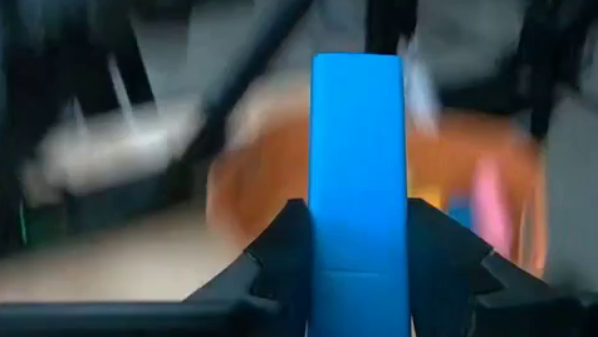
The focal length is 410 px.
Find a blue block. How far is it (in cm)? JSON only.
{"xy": [359, 323], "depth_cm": 8.7}
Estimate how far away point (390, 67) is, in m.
0.11
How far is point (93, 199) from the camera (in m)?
0.34
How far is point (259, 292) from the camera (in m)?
0.06
